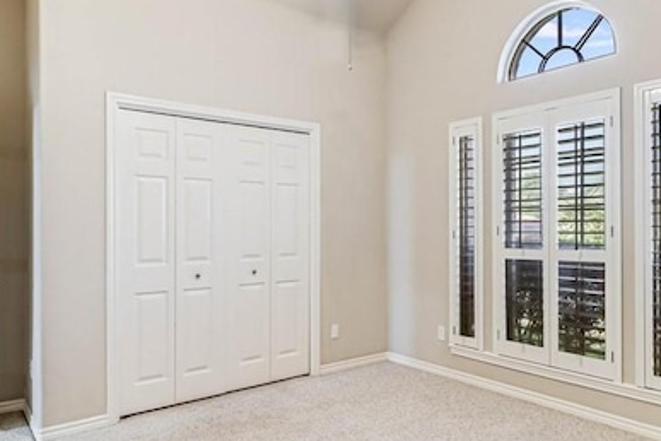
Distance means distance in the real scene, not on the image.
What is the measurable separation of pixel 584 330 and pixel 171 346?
287 centimetres

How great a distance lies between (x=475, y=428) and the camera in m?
3.15

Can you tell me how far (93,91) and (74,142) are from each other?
355mm

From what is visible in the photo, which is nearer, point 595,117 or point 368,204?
point 595,117

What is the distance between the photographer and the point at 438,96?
4472 millimetres

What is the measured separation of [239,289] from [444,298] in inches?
68.0

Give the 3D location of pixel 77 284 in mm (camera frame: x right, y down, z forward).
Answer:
(-1586, 412, 3352)

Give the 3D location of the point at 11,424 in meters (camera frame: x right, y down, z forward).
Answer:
(-2.09, 1.35, 3.47)

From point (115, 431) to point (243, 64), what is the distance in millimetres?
2775

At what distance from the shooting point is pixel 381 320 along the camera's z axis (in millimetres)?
4903

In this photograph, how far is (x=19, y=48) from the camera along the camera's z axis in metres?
3.88

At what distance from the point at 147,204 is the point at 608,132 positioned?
3095 millimetres

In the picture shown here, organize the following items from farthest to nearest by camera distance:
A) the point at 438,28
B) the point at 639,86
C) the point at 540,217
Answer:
the point at 438,28, the point at 540,217, the point at 639,86

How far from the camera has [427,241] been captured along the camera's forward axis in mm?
4551

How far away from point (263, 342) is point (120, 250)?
1353 millimetres

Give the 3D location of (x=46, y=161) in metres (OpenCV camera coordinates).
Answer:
(-1.71, -0.35, 3.28)

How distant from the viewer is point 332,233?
15.2 feet

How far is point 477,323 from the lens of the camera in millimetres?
4055

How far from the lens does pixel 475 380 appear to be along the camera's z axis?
405cm

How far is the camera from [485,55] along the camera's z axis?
405 cm

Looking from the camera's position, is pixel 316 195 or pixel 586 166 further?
pixel 316 195

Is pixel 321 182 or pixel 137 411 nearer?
pixel 137 411

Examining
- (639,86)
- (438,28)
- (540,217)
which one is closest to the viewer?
(639,86)
